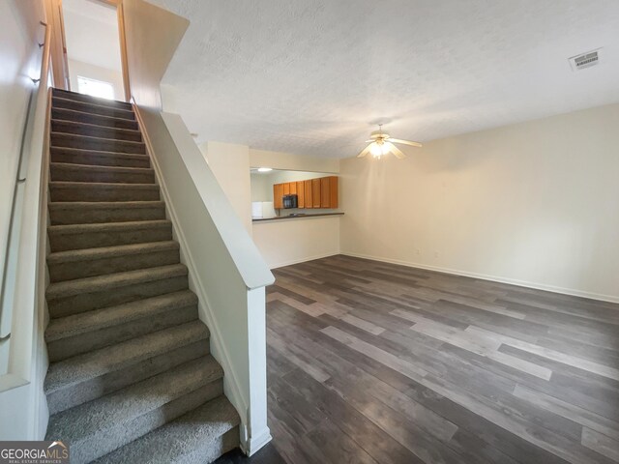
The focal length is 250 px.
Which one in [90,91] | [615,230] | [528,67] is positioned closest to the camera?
[528,67]

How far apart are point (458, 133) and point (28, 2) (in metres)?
5.33

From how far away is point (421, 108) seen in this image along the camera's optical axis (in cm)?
310

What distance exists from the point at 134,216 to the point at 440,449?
8.96 feet

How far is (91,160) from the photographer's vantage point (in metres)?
2.50

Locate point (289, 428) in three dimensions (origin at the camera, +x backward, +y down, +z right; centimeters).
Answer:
(-151, 117, -12)

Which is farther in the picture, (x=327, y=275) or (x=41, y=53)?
(x=327, y=275)

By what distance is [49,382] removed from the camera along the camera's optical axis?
4.00 feet

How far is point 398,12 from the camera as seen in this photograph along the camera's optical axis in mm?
1574

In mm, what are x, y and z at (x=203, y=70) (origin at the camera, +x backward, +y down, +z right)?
(-2219, -1410, -922)

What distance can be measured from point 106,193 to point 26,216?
149cm

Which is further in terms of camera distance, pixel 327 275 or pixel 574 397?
pixel 327 275

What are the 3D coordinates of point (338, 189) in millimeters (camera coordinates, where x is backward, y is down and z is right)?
(-6387, -1054, 739)

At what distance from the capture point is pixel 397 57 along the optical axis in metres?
2.03

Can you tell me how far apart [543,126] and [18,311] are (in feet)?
17.2

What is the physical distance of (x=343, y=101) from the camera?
2.86 metres

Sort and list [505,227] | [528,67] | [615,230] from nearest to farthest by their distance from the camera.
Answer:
[528,67] < [615,230] < [505,227]

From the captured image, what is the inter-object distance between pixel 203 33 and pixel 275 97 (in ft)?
3.45

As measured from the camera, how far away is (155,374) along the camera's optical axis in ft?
4.93

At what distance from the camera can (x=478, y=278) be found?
424 centimetres

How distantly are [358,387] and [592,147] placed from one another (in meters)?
4.10

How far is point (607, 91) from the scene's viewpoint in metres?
2.70

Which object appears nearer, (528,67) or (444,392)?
(444,392)
